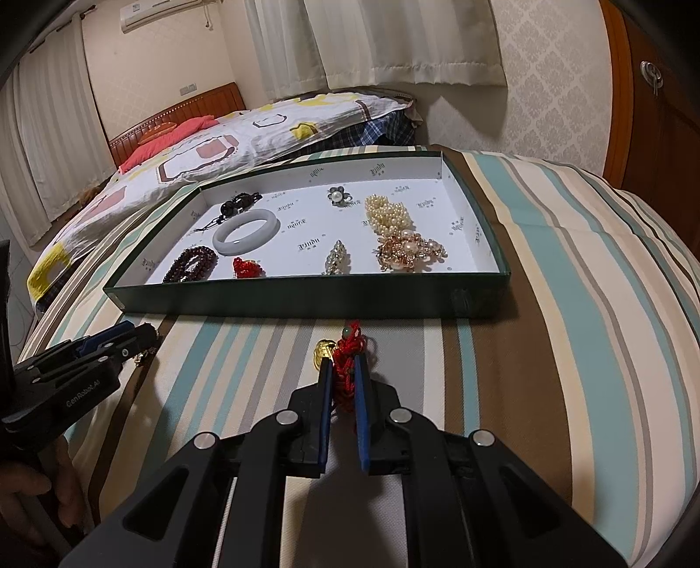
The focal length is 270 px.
* **the point at (137, 365) depth value (m):** 0.157
* **farther from viewpoint the point at (443, 202) vs the point at (548, 438):** point at (443, 202)
* **point-to-point distance the point at (443, 202)–the point at (222, 359) (m):** 0.234
* **more remote of the point at (372, 330) and the point at (128, 221):** point at (128, 221)
